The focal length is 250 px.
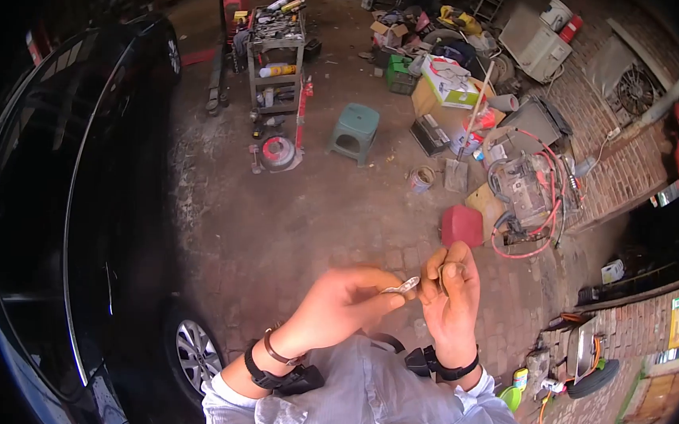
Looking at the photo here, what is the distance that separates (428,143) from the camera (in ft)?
6.323

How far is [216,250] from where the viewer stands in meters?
1.461

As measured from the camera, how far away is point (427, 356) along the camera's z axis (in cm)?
30.3

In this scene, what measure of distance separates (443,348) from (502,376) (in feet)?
6.996

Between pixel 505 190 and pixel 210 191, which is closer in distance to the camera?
pixel 505 190

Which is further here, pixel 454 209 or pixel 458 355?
pixel 454 209

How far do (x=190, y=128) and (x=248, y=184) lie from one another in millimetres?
845

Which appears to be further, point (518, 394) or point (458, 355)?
point (518, 394)

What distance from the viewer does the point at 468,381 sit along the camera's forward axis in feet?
0.880

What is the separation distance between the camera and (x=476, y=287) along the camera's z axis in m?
0.244

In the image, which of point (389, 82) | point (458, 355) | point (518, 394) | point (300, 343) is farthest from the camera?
point (389, 82)

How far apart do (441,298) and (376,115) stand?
152.5 cm

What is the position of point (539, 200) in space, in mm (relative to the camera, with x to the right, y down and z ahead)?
(1141, -74, 1065)

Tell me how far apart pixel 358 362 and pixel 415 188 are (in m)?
1.631

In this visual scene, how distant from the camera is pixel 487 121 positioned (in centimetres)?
166.5

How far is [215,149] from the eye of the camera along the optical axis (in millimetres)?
1744

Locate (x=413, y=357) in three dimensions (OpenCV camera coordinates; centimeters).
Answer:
(10.8, 21.6, 30.7)

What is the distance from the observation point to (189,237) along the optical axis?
1.455 meters

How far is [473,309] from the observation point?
0.234 meters

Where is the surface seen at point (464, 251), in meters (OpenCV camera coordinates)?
(0.141, 0.044, 0.250)

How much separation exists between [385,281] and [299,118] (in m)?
1.336

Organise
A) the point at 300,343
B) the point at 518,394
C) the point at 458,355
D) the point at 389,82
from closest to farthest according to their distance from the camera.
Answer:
the point at 300,343 < the point at 458,355 < the point at 518,394 < the point at 389,82

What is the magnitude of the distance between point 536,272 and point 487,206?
1.142m
